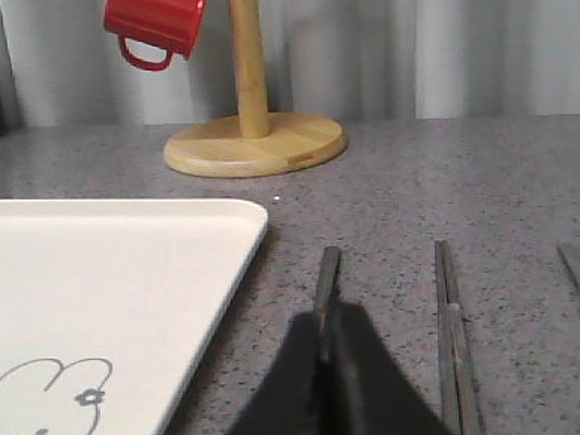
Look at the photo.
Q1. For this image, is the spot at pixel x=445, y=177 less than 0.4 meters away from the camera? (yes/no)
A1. No

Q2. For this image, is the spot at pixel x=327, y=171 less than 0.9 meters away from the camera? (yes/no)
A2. Yes

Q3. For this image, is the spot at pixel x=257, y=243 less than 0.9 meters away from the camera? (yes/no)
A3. Yes

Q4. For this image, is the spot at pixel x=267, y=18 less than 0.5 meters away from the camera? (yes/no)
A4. No

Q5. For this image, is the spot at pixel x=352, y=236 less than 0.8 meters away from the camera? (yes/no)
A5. Yes

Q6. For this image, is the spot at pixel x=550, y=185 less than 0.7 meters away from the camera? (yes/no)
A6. Yes

